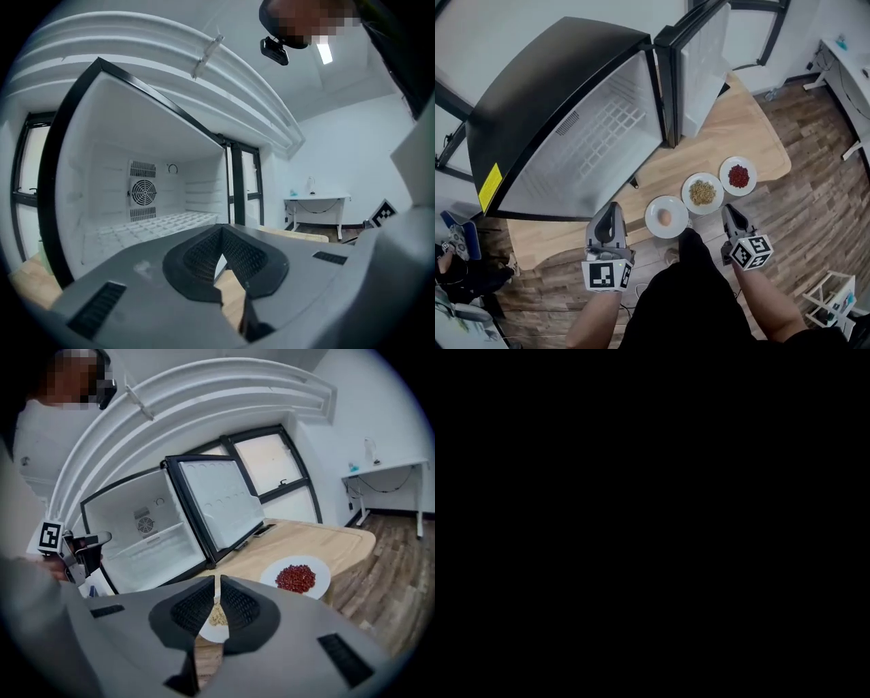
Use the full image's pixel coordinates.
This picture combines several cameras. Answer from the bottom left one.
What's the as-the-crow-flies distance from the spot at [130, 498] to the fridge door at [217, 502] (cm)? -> 42.9
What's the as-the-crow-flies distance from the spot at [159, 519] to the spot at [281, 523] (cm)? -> 69.5
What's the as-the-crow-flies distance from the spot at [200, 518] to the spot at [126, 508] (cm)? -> 45.6
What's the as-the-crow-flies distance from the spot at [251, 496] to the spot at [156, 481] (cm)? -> 48.8
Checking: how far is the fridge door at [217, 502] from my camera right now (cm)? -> 43.5
